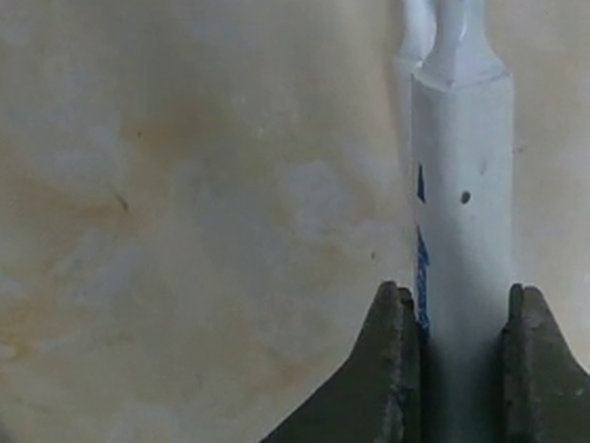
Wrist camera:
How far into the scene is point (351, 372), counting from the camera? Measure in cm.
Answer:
Roughly 10.5 cm from the viewpoint.
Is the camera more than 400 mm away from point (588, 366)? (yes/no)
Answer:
no
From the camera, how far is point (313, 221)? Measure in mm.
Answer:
Approximately 187 mm.
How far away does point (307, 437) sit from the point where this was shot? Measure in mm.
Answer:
That's 87 mm.
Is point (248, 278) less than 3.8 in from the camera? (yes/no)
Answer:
no
